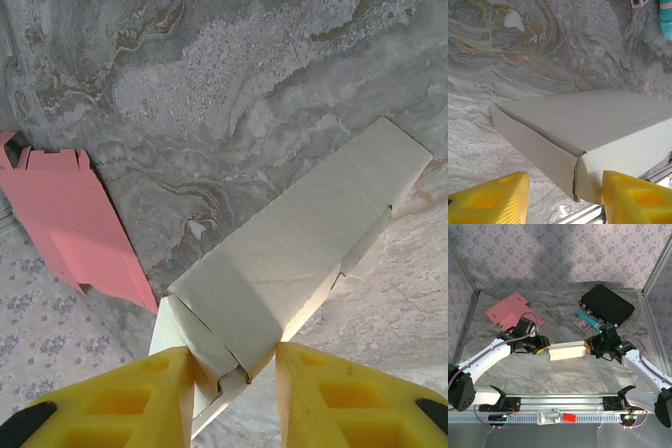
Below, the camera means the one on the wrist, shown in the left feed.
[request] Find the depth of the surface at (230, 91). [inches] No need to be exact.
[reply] 8 inches
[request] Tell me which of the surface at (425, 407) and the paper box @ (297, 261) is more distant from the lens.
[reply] the paper box @ (297, 261)
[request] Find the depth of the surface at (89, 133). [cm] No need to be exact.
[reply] 36 centimeters
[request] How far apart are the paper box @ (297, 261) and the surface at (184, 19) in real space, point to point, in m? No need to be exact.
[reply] 0.17 meters
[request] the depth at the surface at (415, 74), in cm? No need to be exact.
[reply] 14 centimeters
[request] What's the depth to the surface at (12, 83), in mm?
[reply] 433 millimeters
